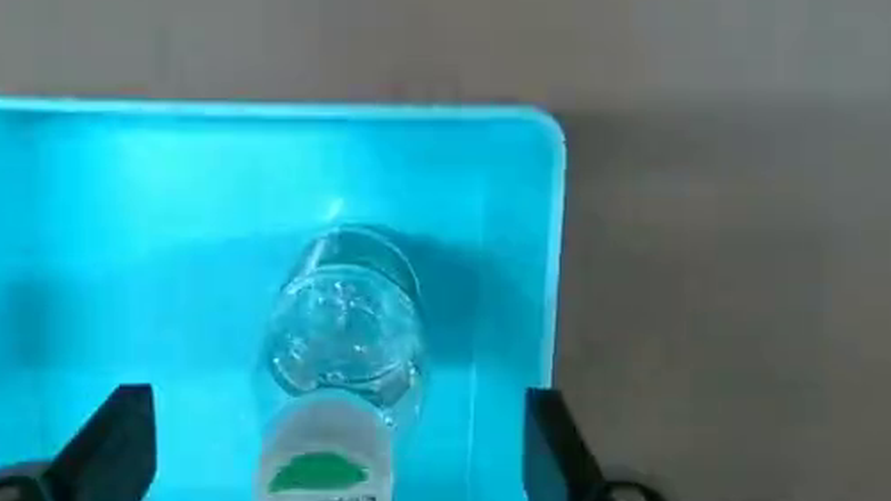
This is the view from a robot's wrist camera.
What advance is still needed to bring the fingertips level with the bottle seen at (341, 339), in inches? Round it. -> 2 inches.
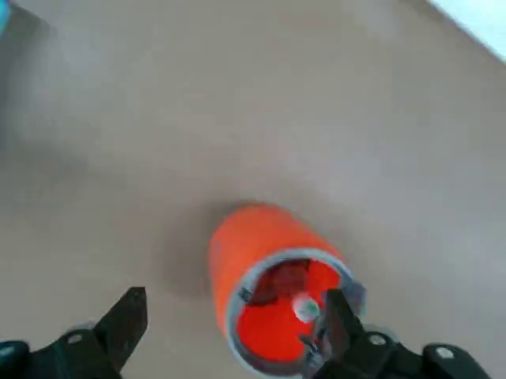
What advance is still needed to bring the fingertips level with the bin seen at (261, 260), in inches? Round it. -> 7 inches.
